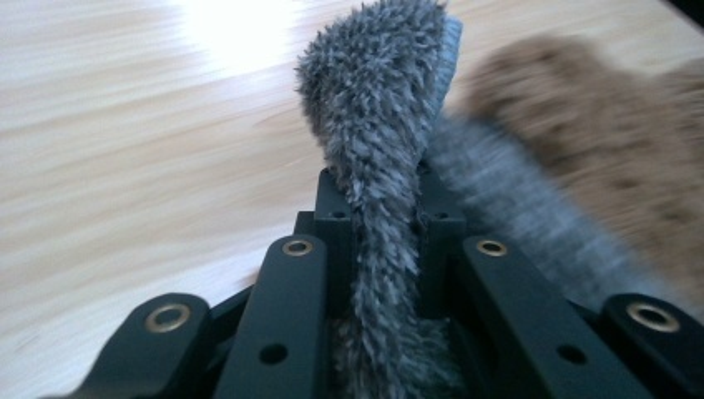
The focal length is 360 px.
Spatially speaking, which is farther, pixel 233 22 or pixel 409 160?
pixel 233 22

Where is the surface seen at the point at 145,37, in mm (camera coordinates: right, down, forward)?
(-151, -119, 261)

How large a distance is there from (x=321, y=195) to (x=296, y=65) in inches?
8.09

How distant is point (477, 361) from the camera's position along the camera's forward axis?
0.066 m

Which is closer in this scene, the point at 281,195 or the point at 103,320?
the point at 103,320

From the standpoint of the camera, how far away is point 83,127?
22.0 centimetres

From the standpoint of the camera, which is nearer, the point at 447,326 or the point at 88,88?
the point at 447,326

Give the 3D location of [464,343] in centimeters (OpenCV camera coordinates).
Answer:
(2.2, 2.8, 7.1)

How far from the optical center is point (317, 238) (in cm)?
8.0

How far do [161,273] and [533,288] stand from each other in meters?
0.182

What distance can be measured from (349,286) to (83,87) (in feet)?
0.810

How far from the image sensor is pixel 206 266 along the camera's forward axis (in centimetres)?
19.2

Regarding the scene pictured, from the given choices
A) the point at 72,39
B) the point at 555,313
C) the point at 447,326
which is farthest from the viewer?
the point at 72,39

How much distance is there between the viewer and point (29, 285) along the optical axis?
0.576 ft

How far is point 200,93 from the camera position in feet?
0.803

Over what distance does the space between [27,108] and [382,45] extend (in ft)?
0.781

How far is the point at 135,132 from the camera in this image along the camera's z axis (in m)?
0.223

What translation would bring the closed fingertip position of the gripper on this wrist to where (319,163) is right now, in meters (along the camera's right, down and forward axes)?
(-0.026, -0.019, 0.125)

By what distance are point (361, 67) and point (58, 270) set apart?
7.25 inches

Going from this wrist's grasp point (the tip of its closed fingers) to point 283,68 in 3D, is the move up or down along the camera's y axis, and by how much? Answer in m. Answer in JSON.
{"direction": "up", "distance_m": 0.092}

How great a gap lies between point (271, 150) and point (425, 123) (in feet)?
0.493

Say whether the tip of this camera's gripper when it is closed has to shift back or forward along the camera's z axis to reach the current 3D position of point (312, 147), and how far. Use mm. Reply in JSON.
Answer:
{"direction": "forward", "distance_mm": 130}

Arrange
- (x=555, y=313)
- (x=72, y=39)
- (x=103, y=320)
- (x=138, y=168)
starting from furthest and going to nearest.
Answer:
(x=72, y=39)
(x=138, y=168)
(x=103, y=320)
(x=555, y=313)

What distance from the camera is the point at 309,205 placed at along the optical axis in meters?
0.218

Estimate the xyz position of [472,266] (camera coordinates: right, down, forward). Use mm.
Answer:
(23, 13, 70)

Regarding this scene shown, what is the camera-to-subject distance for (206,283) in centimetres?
18.8

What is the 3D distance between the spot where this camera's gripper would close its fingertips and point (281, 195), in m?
0.120
